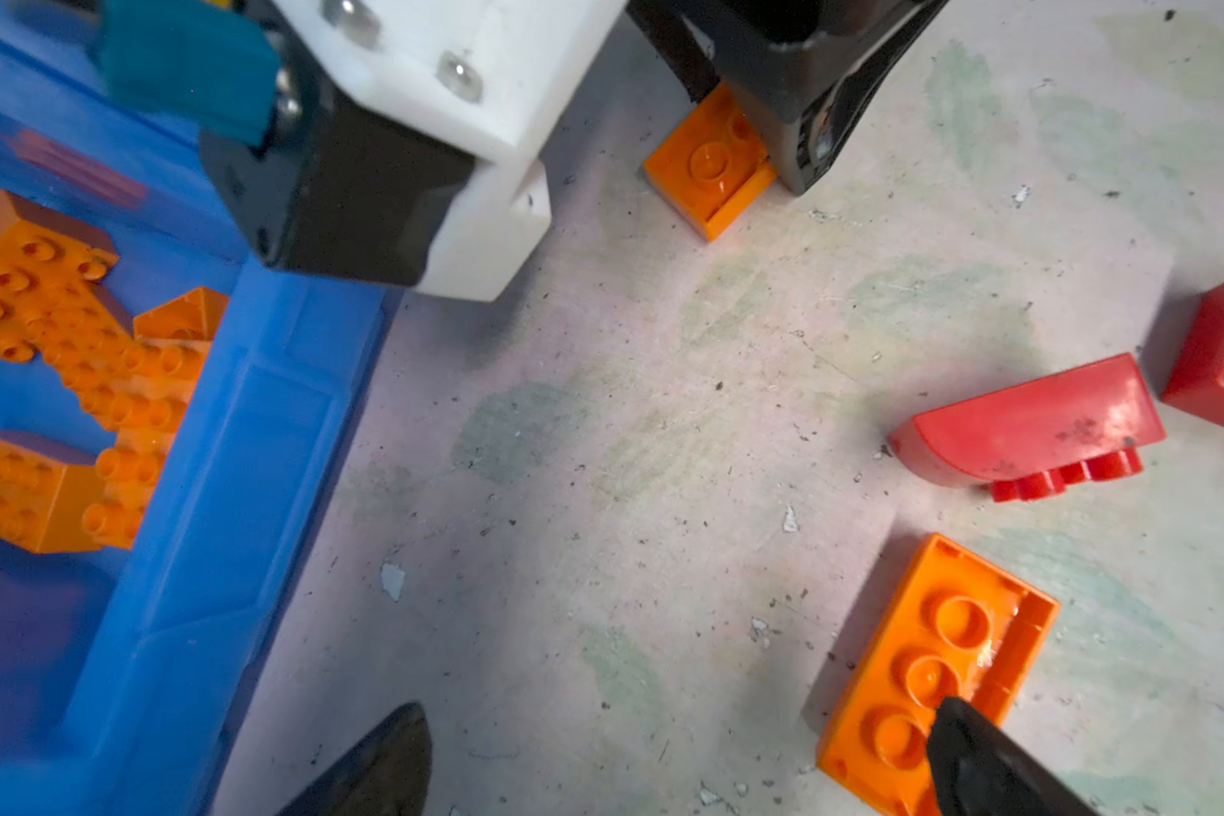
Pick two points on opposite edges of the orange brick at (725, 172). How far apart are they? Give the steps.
Real size ≈ 3.0 cm
Edge pixels: (678, 126), (753, 199)
Size in the image = √((753 − 678)² + (199 − 126)²) = 105 px
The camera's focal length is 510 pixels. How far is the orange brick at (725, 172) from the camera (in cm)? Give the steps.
Distance from the camera = focal length × real size / size in the image = 510 × 3.0 / 105 = 14.6 cm
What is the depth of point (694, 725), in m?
0.148
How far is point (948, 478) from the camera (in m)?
0.129
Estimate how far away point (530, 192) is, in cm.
8.6
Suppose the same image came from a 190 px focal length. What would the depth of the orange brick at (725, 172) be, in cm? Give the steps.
Distance from the camera = focal length × real size / size in the image = 190 × 3.0 / 105 = 5.4 cm
